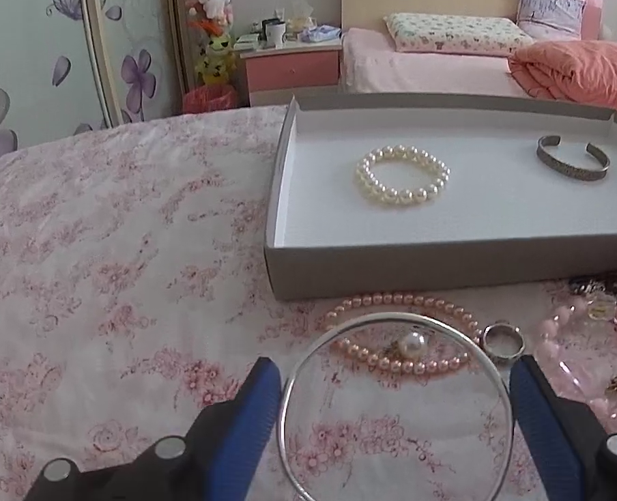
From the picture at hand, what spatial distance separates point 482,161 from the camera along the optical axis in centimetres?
30.7

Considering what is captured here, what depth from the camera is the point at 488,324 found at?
19.0cm

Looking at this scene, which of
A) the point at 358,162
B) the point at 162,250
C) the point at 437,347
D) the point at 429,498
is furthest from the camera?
the point at 358,162

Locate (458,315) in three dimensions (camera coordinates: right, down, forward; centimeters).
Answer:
(7.3, 3.2, 19.5)

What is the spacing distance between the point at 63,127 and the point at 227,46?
1.022 m

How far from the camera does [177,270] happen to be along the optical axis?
243 millimetres

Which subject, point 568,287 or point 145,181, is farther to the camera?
point 145,181

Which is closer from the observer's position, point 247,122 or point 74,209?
point 74,209

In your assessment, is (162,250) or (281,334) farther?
(162,250)

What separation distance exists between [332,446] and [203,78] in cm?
214.4

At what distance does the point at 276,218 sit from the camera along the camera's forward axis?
23.3cm

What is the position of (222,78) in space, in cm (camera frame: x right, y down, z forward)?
(-46.1, -85.4, 196.4)

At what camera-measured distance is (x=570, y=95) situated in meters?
0.995

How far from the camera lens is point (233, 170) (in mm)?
327

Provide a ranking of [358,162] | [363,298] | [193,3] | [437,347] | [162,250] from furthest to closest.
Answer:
[193,3] → [358,162] → [162,250] → [363,298] → [437,347]

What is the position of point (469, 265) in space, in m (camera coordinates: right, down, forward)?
(0.079, 0.007, 0.196)

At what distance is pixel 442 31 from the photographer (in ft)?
5.212

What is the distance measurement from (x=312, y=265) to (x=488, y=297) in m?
0.093

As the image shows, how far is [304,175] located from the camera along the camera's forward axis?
30.6 cm

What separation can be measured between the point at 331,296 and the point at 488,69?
5.080 feet

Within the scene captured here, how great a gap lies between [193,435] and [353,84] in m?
1.515

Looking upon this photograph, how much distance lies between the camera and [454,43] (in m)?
1.556

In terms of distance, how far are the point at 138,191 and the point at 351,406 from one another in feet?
0.810
